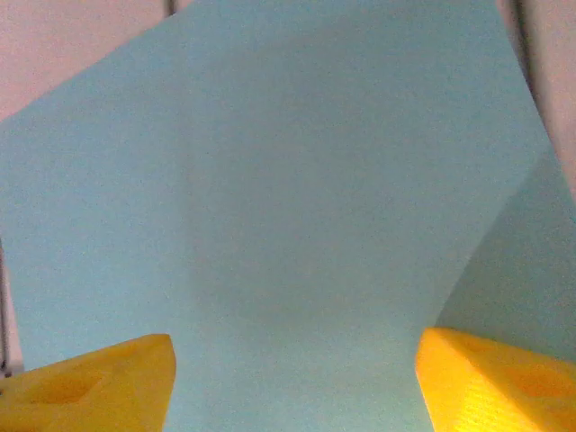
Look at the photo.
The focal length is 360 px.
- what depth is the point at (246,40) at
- 11.1 cm
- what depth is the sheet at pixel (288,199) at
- 10.5 cm
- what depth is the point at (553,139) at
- 8.3 cm
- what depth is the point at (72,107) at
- 13.6 cm
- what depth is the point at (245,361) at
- 10.9 cm
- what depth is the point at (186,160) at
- 11.8 cm
